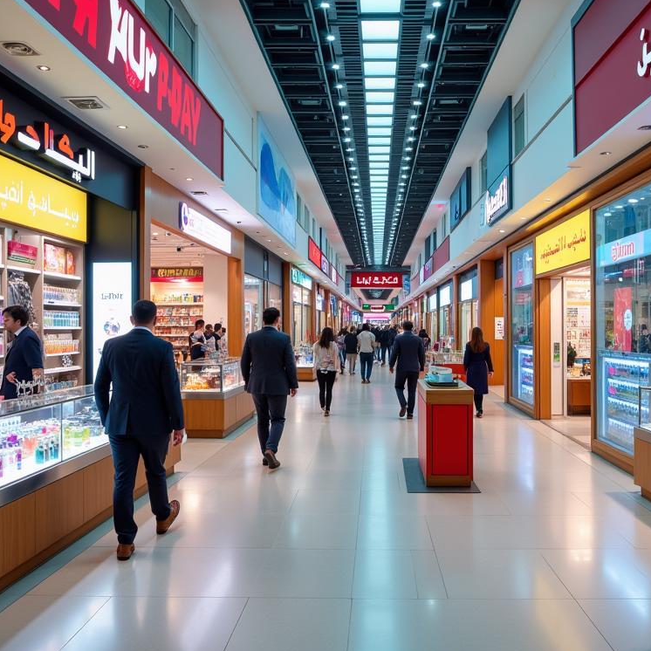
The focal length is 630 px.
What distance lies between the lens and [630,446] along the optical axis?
22.0ft

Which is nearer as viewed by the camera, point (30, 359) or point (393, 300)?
point (30, 359)

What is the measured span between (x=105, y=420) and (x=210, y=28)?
5733 millimetres

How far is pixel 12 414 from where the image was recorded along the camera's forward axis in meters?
3.93

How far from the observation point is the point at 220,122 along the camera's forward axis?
843cm

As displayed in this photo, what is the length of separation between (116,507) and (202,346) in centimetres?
644

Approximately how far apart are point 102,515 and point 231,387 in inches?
169

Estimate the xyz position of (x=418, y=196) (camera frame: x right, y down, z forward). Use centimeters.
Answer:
(302, -418, 2001)

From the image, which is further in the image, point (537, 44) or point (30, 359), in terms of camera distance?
point (537, 44)

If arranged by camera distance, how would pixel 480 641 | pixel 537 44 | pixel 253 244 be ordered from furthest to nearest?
pixel 253 244
pixel 537 44
pixel 480 641

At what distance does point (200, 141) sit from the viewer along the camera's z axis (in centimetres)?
744

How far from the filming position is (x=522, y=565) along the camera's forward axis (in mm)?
4016

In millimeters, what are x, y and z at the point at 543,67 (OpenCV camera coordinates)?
(2933, -3474, 8137)

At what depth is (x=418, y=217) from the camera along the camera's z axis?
24.1 metres

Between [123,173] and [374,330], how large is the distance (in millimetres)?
25918

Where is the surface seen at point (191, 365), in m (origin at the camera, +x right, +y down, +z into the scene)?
(-1.81, 0.53, 8.66)

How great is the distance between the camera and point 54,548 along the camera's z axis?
4.29m

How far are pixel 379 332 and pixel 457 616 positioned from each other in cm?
2253

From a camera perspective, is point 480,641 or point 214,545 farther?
point 214,545

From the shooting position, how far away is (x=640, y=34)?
4.78m

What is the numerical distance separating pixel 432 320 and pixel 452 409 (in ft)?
76.0

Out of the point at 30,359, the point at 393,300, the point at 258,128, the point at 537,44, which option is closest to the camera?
the point at 30,359

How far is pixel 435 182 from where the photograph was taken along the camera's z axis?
58.6 feet
